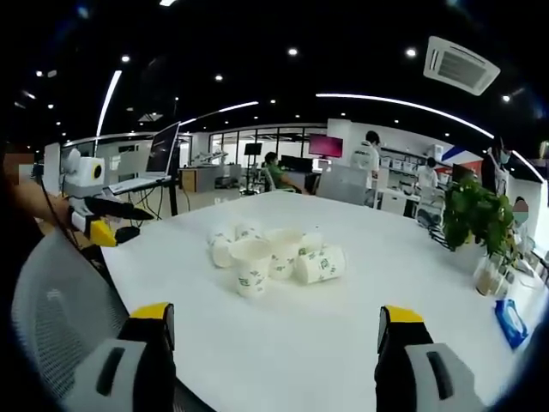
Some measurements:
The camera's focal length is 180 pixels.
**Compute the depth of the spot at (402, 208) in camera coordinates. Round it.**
Roughly 2.28 m.

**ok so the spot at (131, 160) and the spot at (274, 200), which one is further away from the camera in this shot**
The spot at (131, 160) is farther.

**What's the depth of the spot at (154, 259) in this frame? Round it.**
The camera is 0.36 m from the spot at (154, 259).

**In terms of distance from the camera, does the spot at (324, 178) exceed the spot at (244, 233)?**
Yes

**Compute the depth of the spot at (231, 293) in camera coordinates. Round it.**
I'd say 0.29 m.

